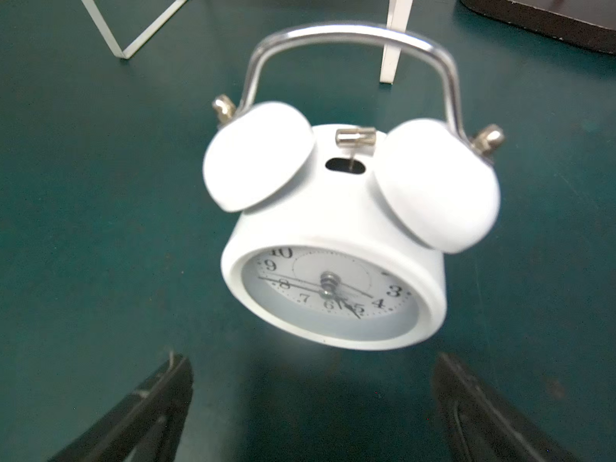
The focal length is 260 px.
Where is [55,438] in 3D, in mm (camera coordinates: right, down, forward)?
(-118, 90, 123)

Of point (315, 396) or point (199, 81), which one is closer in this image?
point (315, 396)

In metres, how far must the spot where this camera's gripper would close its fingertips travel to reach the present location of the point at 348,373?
0.045

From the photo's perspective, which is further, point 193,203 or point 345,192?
point 193,203

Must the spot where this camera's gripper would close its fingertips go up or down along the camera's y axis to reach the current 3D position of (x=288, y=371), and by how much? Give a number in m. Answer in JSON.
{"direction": "down", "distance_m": 0.018}

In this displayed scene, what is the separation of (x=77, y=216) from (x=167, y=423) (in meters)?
0.169

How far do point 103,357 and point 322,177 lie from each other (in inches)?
5.93

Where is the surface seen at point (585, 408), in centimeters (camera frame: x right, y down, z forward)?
(12.9, 7.8, 12.2)

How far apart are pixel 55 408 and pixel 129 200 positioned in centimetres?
12.0

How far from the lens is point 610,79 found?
24.6 centimetres

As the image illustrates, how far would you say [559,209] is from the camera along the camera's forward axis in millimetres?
176

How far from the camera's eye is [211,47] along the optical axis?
29.9 centimetres

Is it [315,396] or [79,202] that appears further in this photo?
[79,202]

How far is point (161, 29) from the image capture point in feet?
1.068

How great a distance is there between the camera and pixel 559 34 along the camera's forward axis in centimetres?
27.0

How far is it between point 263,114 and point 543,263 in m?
0.184

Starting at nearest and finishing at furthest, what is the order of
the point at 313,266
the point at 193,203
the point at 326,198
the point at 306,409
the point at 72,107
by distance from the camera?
the point at 326,198 → the point at 313,266 → the point at 306,409 → the point at 193,203 → the point at 72,107

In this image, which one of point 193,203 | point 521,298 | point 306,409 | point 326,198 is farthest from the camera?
point 193,203

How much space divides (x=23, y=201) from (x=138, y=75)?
161mm

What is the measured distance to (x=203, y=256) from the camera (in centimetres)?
16.7

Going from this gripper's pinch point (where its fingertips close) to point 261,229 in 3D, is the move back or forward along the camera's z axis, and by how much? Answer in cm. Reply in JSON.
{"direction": "back", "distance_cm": 1.8}

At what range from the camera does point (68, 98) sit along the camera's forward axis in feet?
0.842

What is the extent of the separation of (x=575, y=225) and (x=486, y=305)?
9.0 cm

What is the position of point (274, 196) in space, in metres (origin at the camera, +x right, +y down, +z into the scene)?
(-0.010, -0.010, 0.078)

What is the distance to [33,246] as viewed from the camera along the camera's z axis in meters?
0.174

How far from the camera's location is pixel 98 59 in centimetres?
29.3

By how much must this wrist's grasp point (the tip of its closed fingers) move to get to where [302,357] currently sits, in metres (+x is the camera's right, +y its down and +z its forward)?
(-0.004, 0.013, 0.041)
